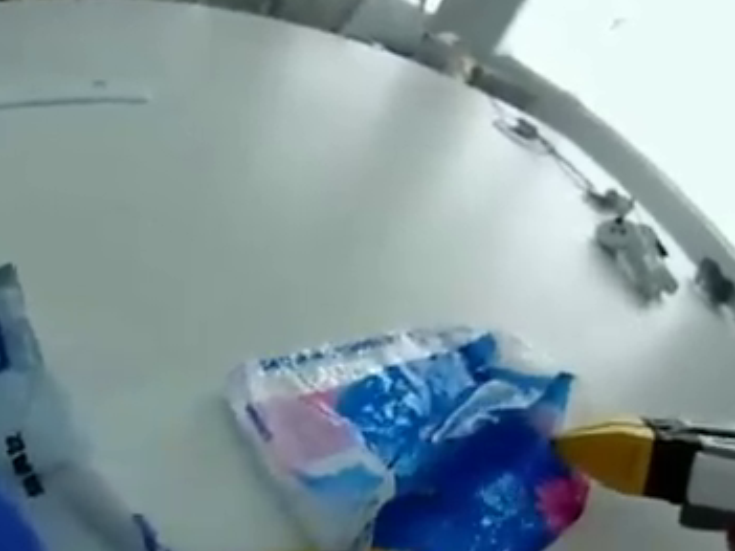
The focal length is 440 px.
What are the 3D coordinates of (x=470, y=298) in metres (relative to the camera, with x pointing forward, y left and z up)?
(0.262, -0.061, -0.012)

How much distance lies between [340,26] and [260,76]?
1014 millimetres

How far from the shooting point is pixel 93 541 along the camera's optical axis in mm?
81

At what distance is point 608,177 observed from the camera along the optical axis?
1386mm

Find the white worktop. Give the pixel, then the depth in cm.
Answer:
[241, 162], 26.8 cm

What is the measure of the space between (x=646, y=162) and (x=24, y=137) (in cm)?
225.4

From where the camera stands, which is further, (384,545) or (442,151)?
(442,151)

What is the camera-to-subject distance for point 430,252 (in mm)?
281

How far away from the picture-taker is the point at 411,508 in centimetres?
12.6

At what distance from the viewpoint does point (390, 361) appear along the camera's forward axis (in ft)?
0.573

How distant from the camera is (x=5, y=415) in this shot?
0.087 m

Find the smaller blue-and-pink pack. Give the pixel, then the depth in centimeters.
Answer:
(419, 443), 14.5 centimeters

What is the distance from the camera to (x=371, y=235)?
265mm

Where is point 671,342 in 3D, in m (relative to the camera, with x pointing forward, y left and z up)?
(0.433, -0.360, -0.058)

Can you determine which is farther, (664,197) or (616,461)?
(664,197)

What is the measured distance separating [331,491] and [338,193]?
204mm

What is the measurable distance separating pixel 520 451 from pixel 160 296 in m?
0.157

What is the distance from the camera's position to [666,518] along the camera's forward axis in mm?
200
